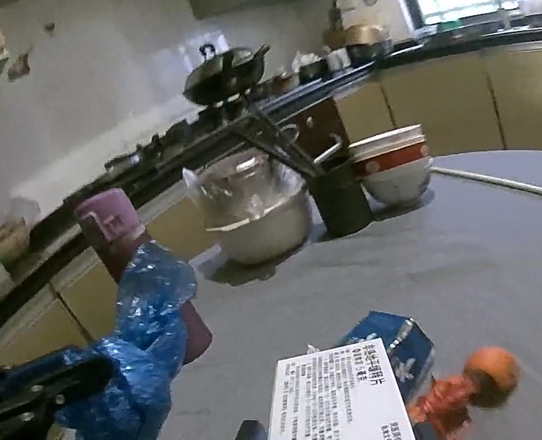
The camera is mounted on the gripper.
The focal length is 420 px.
- Am I right that the point at <191, 322> is closer to the camera than the point at <536, 264>, or not? Write 1 for yes and 0 for no.
= 0
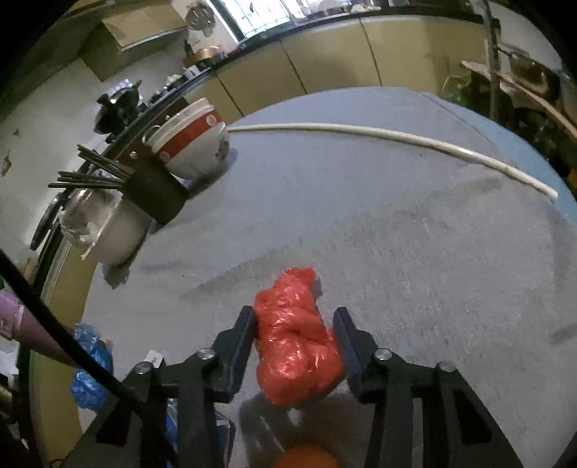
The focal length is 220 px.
- Am I right that the point at <280, 320> is closer to the camera than the point at <168, 86>, or not? Write 1 for yes and 0 for no.
= 1
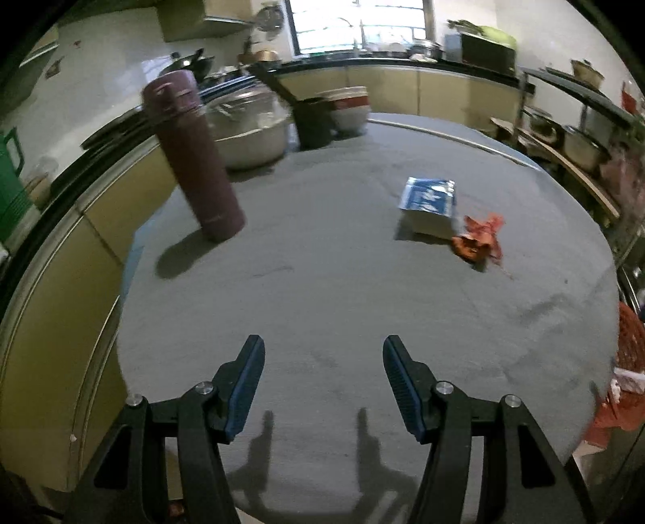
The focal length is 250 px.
- Am I right that the point at <111, 261> is closer to the camera than the point at <202, 184>, or not? Write 1 for yes and 0 for no.
= 0
